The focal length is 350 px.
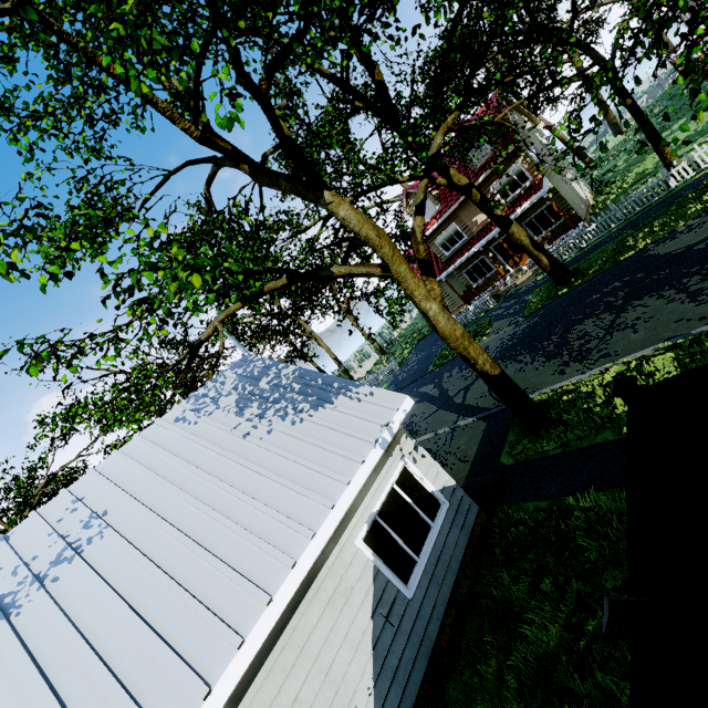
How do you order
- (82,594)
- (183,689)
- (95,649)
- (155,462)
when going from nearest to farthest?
(183,689) < (95,649) < (82,594) < (155,462)

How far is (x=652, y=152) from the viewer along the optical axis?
74.6ft

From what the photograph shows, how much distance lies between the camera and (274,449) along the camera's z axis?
21.7ft

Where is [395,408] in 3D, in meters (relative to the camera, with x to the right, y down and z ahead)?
(0.83, 1.09, 7.05)

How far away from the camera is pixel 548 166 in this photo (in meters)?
21.4

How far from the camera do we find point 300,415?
7.29m

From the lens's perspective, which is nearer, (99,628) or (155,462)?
(99,628)

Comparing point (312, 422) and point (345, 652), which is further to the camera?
point (312, 422)

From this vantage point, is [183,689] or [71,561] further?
[71,561]

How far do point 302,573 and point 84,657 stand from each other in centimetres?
268

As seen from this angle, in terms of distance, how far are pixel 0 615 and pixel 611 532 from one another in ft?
29.1

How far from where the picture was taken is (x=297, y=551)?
501 centimetres

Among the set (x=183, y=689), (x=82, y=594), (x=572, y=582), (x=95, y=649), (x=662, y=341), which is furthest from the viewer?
(x=662, y=341)

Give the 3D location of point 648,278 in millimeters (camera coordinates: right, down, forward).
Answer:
(9233, -2373, 11086)

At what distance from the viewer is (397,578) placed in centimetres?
608

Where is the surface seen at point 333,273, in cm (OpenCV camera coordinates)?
(-52, -204, 899)

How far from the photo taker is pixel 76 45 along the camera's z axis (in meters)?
6.58

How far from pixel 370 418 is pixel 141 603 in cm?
437

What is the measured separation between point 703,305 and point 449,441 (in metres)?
7.55

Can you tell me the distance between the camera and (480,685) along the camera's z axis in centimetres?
500

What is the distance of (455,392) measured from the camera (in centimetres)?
1579

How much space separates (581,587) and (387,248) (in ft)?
22.9

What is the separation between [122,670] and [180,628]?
0.68 metres
